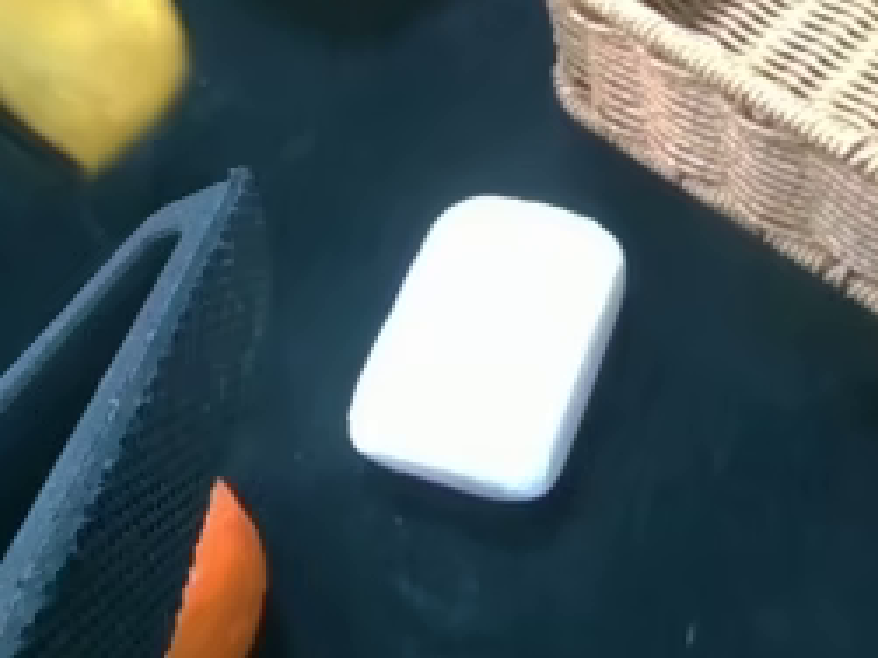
The white soap bar at (480, 369) is roughly 0.06 metres across.
The object referred to as the white soap bar at (480, 369) is roughly 0.09 metres long.
